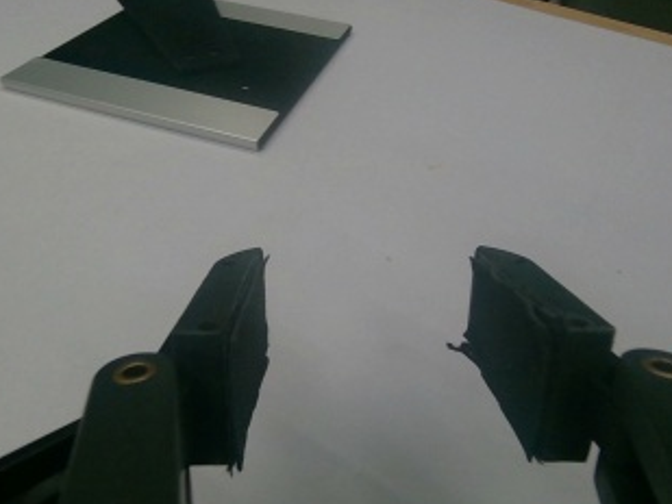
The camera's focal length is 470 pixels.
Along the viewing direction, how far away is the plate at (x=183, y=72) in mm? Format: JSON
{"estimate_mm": 273}
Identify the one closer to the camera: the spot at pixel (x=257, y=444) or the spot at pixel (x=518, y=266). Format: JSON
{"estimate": "spot at pixel (x=518, y=266)"}
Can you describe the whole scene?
Two dark gripper fingers reach in from the bottom of the view, with an empty gap between them. Beyond them, a flat black object with silver strips along two edges lies on a plain pale surface, and a dark piece sticks up from it. A strip of light brown edging shows at the top right.
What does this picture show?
It shows an open gripper over a pale surface, with a flat black and silver object near the top left.
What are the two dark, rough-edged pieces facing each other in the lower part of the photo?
They are the fingers of a gripper.
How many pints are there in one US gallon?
There are 8 US pints in one US gallon.
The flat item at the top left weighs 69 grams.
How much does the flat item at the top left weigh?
69 grams
